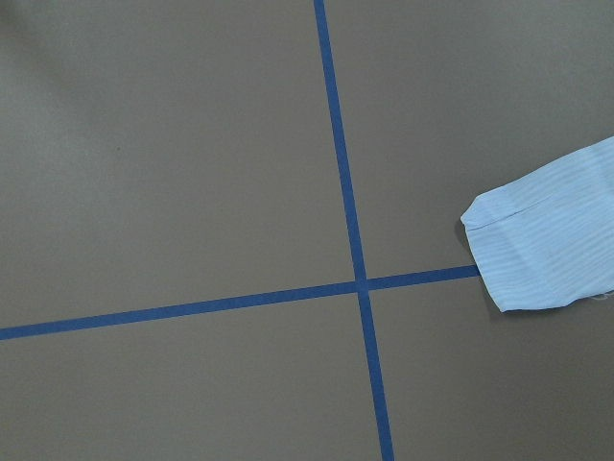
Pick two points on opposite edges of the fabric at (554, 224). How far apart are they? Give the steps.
Physical span ≈ 11.4 cm
Opposite edges: (534, 172), (582, 297)
Span in pixels = sqrt((582 - 534)^2 + (297 - 172)^2) = 134 px
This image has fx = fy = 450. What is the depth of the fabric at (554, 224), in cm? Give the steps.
Depth = focal length * physical span / span in pixels = 450 * 11.4 / 134 = 38.3 cm
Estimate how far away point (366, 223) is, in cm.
40.2
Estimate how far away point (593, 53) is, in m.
0.417
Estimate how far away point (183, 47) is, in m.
0.442
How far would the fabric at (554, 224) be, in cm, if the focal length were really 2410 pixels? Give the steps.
Depth = focal length * physical span / span in pixels = 2410 * 11.4 / 134 = 205.0 cm
